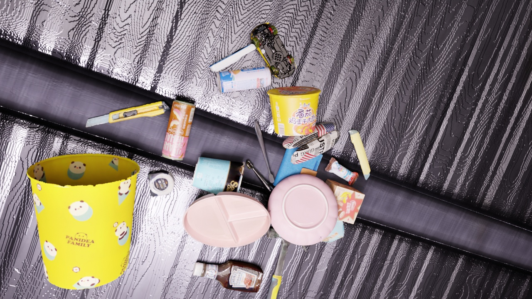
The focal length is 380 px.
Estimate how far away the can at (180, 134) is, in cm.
97.1
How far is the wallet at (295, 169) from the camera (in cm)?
107.6
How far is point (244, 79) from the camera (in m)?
0.96
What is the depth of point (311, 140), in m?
1.01
